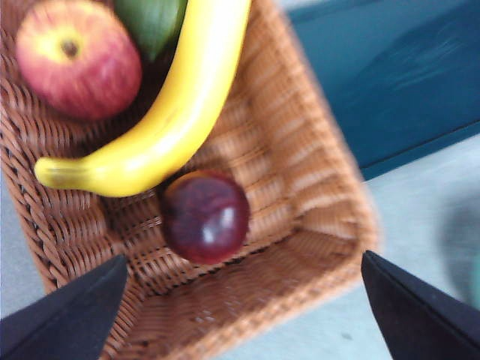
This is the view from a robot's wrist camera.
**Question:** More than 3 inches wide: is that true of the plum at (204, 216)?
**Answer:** Nope

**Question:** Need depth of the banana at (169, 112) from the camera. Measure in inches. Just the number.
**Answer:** 8.7

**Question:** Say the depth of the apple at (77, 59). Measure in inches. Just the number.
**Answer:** 7.6

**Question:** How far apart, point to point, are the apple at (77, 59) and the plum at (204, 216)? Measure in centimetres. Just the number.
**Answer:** 11.4

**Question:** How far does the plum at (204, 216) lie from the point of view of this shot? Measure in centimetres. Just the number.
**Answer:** 19.7

